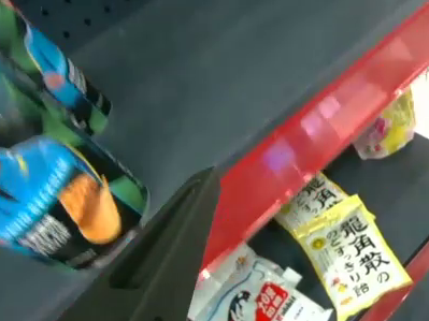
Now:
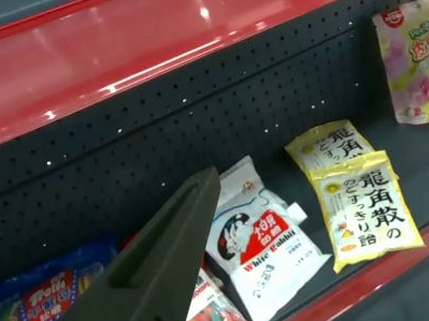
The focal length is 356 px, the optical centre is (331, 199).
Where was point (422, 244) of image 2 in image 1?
[410, 281]
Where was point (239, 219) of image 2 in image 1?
[241, 298]
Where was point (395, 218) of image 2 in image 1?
[381, 262]
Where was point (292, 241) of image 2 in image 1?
[295, 306]
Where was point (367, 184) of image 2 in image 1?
[348, 233]
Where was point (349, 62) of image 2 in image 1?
hidden
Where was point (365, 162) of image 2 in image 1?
[341, 210]
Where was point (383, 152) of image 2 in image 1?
[356, 197]
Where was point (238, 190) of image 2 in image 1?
[232, 268]
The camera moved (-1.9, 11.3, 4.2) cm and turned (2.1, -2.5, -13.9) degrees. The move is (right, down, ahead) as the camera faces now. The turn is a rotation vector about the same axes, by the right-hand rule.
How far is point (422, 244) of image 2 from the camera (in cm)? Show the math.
In image 1: (410, 281)
Lens distortion: small
With the camera's turn undone = (410, 281) rotated by (-2.1, 2.5, 13.9) degrees = (403, 314)
Disparity in y = 314 - 244 = 70 px
Pixels from centre = 314 - 199 = 115 px
Depth = (focal length * move down - pixels from centre * move ahead) / disparity = (356 * 11.3 - 115 * 4.2) / 70 = (4022.8 - 483) / 70 = 3539.8 / 70 = 50.6 cm
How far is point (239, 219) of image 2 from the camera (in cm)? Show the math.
In image 1: (241, 298)
Lens distortion: small
With the camera's turn undone = (241, 298) rotated by (-2.1, 2.5, 13.9) degrees = (234, 288)
Disparity in y = 288 - 219 = 69 px
Pixels from centre = 288 - 199 = 89 px
Depth = (focal length * move down - pixels from centre * move ahead) / disparity = (356 * 11.3 - 89 * 4.2) / 69 = (4022.8 - 373.8) / 69 = 3649 / 69 = 52.9 cm
